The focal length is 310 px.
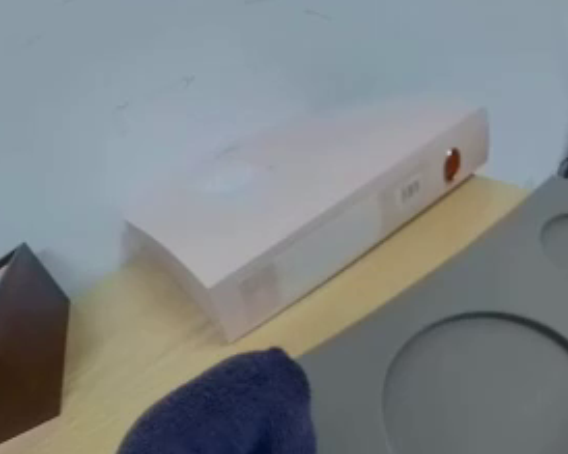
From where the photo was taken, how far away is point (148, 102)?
0.353 m

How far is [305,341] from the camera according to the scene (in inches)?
7.55

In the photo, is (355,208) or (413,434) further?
(355,208)

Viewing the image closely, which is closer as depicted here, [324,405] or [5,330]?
[324,405]

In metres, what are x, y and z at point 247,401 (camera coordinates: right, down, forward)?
(-0.008, 0.054, 0.091)

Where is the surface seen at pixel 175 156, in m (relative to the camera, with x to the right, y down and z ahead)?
(-0.126, -0.091, 0.383)

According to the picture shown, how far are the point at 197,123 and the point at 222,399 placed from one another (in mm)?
365

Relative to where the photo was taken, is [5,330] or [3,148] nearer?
[5,330]

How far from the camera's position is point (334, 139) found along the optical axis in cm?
31.6

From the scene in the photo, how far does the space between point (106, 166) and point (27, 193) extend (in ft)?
0.318

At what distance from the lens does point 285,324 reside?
0.206m

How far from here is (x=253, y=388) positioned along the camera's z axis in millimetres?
95

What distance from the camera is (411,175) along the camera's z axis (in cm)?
25.0

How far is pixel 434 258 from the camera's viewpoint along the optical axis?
23.8cm

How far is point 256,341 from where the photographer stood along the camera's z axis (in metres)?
0.197

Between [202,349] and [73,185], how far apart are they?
10.01 inches

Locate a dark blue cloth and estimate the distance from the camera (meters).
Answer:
[208,426], 0.081 meters

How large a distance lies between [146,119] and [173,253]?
0.230 meters
